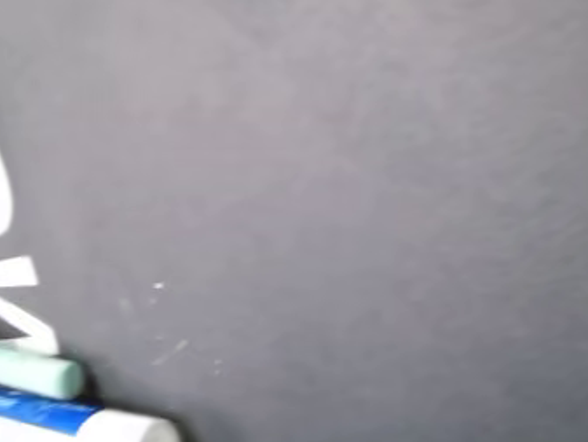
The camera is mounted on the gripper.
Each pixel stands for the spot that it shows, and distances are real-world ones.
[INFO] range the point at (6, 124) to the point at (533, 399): 12.3 cm
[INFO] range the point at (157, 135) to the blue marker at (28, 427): 8.4 cm
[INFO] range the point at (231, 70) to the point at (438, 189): 3.9 cm
